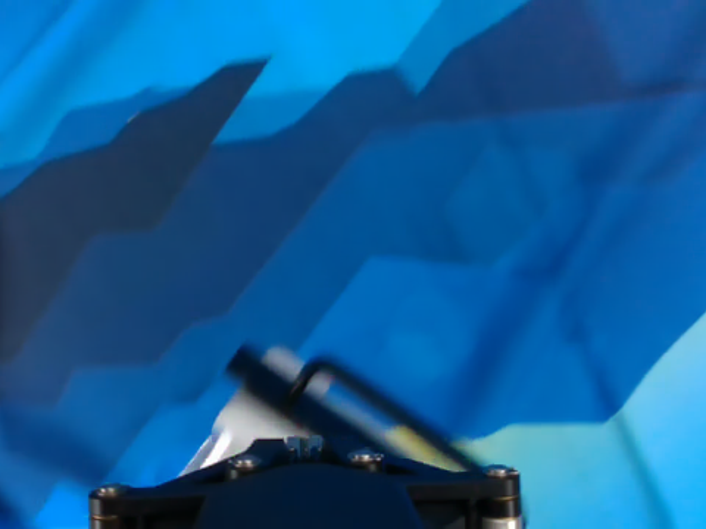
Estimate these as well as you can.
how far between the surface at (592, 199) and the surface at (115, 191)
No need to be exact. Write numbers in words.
Three hundred thirty-four millimetres
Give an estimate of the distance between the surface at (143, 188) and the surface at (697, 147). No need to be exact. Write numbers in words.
Three hundred seventy-one millimetres
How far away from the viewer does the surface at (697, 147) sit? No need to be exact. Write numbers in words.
Four hundred twenty-six millimetres
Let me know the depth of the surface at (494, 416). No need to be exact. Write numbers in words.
Four hundred eighty-six millimetres
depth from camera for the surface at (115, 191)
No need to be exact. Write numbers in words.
Four hundred eighty-seven millimetres
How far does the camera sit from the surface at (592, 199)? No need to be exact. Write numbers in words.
Four hundred forty-two millimetres
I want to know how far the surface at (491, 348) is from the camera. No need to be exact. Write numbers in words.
Four hundred seventy-five millimetres
